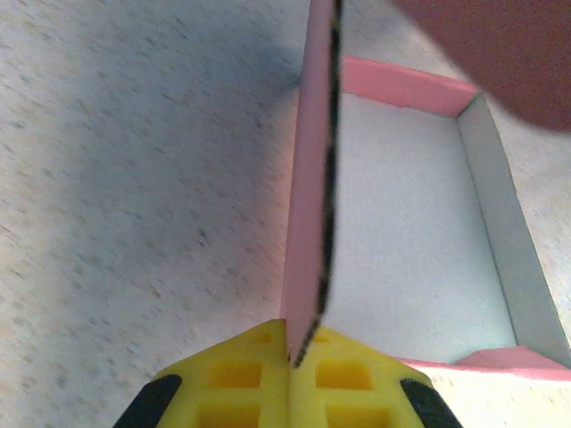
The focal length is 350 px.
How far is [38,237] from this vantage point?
6.45 inches

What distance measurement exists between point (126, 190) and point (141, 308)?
0.063 metres

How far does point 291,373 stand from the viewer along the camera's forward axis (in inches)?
2.54

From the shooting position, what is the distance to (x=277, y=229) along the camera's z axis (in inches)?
8.79

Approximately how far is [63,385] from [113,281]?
0.162 feet

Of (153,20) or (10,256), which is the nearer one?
(10,256)

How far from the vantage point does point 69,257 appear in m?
0.168

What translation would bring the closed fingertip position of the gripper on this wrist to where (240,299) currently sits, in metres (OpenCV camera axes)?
(-0.027, 0.015, 0.109)

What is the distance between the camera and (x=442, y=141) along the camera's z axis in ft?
0.830

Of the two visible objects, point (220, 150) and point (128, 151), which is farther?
point (220, 150)

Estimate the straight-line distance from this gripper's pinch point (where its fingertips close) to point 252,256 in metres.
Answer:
0.120

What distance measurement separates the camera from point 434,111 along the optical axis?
0.263 meters

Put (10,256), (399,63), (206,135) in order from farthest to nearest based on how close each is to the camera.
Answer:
(399,63), (206,135), (10,256)

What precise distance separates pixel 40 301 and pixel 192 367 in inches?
5.22

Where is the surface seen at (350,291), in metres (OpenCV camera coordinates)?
(0.036, 0.043, 0.193)

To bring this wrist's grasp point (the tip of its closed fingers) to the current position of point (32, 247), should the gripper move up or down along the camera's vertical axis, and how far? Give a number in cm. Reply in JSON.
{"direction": "up", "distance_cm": 1.8}

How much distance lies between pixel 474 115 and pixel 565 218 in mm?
247

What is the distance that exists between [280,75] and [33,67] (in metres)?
0.151

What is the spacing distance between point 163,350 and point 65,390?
4.4 centimetres

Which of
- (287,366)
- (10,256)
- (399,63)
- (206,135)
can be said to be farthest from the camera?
(399,63)

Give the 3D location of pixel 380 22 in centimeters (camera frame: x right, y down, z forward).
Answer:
(9.0, -18.1, 32.7)

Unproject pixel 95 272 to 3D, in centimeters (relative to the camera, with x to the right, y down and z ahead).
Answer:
(-9.4, 2.9, 17.1)

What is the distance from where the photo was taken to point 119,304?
17.3 centimetres

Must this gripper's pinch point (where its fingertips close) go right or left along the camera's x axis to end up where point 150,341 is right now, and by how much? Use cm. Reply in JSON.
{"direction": "left", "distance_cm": 7.0}

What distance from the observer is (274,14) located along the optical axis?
26.7cm

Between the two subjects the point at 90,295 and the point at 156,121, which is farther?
the point at 156,121

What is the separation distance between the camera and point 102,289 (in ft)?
0.560
